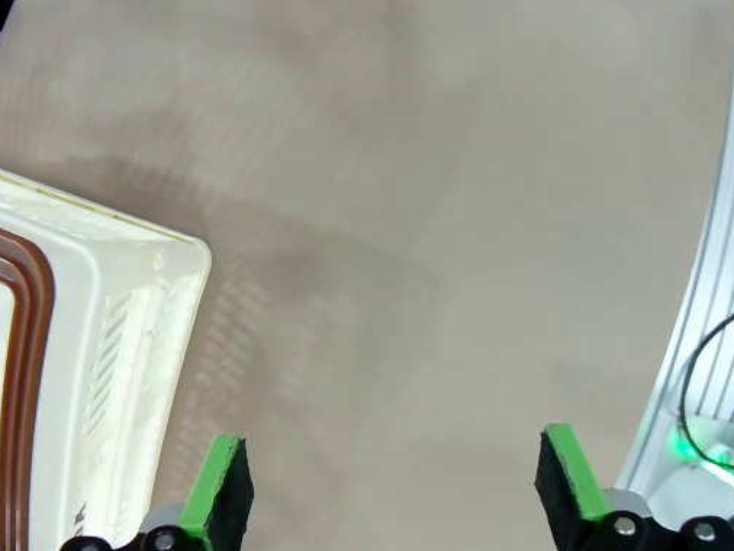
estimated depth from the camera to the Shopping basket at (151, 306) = 26.3 cm
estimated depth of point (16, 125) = 34.4 cm
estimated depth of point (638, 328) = 35.7 cm
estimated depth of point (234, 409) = 36.2 cm
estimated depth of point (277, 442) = 36.4 cm
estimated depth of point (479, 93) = 34.4 cm
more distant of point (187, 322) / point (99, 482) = Point (187, 322)
